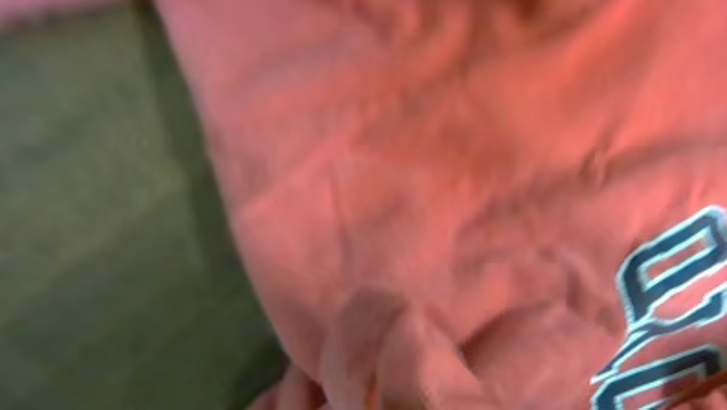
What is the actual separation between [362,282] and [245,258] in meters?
0.036

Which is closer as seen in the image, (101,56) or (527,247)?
(527,247)

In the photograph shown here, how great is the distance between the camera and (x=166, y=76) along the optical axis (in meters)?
0.204

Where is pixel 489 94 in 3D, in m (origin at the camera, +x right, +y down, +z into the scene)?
(0.041, -0.036, 0.192)

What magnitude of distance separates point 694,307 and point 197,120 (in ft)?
0.550

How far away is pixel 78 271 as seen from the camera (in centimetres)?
19.5

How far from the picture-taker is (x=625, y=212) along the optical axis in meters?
0.179

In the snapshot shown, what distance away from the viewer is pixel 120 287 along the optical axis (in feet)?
0.630

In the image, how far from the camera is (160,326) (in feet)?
0.618

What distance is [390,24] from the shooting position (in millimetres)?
201

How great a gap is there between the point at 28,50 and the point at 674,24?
213mm

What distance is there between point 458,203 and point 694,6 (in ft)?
0.353

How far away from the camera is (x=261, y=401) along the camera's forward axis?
179 mm

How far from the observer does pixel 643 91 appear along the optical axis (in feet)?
0.619

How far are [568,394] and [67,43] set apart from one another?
19.3cm

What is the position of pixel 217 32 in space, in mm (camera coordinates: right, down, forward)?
(-46, -55, 203)

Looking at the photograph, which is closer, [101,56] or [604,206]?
[604,206]

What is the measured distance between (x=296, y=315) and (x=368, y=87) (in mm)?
75

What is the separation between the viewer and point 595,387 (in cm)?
16.9

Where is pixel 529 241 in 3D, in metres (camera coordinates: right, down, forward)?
(0.052, 0.011, 0.181)

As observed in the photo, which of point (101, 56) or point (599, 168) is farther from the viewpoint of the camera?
point (101, 56)
